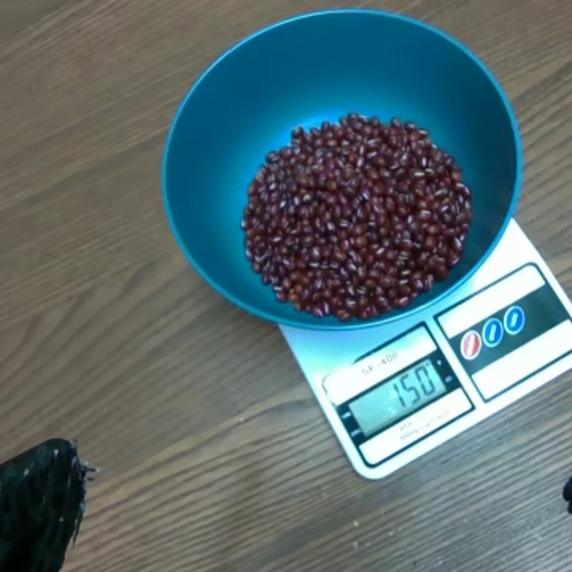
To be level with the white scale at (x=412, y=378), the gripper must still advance 0.167 m.
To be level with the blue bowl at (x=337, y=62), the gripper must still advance 0.242 m.
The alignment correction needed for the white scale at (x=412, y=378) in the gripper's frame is 0.044 m to the right and 0.102 m down.
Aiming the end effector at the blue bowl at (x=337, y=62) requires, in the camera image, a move up.
